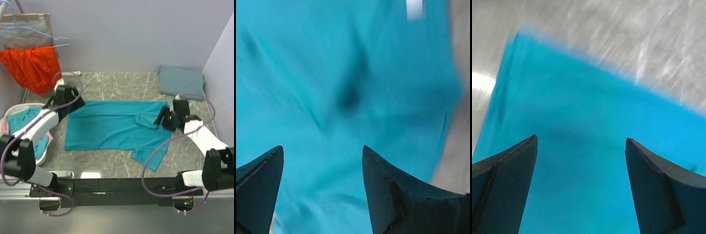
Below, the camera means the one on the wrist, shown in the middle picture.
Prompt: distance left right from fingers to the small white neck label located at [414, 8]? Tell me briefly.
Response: Close to 69 mm right.

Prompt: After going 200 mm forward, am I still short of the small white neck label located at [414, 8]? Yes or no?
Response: No

